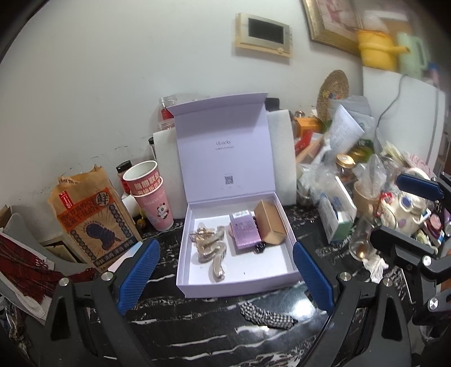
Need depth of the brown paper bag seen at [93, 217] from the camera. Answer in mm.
~289 millimeters.
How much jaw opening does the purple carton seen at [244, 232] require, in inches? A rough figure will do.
~2 inches.
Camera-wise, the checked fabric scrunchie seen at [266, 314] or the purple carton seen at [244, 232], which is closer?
The checked fabric scrunchie.
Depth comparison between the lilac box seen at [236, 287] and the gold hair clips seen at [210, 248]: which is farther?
The gold hair clips.
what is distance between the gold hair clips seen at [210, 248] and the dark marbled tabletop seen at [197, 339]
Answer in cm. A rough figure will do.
~19 centimeters.
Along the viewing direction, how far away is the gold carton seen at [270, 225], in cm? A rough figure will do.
~34 centimeters.
